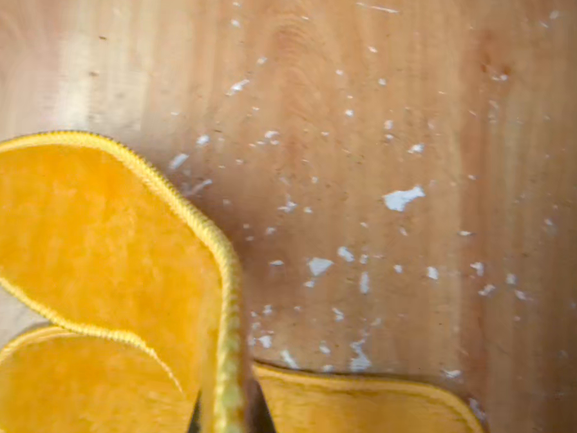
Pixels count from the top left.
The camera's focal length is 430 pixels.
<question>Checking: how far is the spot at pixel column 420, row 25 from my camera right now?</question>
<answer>about 9.0 inches</answer>
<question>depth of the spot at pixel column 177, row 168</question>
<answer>about 8.5 inches</answer>
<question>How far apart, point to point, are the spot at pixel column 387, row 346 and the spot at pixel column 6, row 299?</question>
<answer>about 7.6 inches</answer>
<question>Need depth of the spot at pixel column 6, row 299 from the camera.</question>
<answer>about 8.2 inches</answer>
